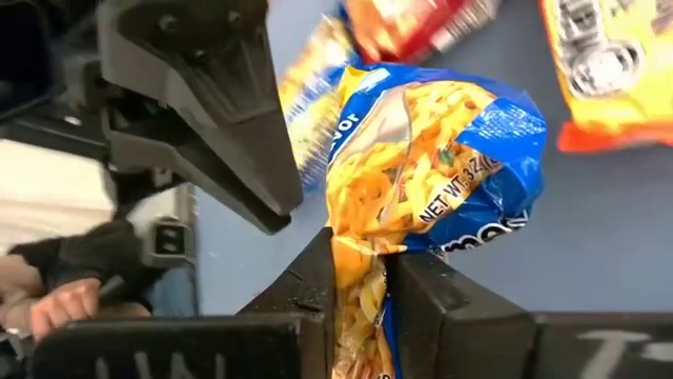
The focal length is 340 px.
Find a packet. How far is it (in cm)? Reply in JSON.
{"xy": [435, 177], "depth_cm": 8.5}
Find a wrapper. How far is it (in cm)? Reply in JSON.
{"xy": [405, 30], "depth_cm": 18.4}
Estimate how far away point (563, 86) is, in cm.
12.8
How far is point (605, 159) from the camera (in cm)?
14.0
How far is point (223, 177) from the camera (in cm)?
13.2
